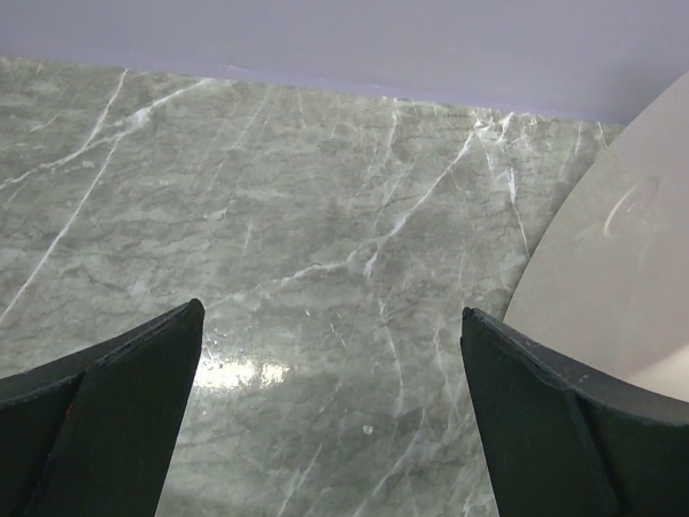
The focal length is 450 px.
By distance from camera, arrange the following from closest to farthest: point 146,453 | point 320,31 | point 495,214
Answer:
point 146,453, point 320,31, point 495,214

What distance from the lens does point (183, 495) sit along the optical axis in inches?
11.43

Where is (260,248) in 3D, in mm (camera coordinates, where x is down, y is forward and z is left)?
(-7, 341, 64)

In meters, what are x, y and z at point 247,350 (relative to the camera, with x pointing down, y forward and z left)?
(0.066, 0.320, 0.069)

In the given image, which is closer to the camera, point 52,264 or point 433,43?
point 52,264

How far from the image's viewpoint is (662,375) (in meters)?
0.151

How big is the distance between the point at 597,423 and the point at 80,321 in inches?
13.04

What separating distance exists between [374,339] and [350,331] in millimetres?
19

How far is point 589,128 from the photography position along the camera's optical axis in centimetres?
40.9

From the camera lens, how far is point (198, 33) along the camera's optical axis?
1.143 feet

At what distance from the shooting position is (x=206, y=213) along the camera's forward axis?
344 mm

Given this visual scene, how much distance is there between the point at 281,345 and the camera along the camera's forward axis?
324mm

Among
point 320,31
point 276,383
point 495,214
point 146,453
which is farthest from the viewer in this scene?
point 495,214

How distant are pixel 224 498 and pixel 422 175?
281 mm

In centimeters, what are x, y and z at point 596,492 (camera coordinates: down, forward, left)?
(3.6, 6.8, -3.9)

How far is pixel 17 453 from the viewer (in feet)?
0.220

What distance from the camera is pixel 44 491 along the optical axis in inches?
2.87

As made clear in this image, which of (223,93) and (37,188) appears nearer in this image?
(37,188)

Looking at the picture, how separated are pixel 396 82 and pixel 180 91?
0.182 m

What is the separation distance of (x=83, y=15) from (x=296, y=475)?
14.55 inches

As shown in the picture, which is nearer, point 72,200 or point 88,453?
point 88,453

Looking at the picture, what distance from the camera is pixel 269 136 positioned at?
368 mm

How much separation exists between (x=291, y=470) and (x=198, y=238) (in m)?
0.178
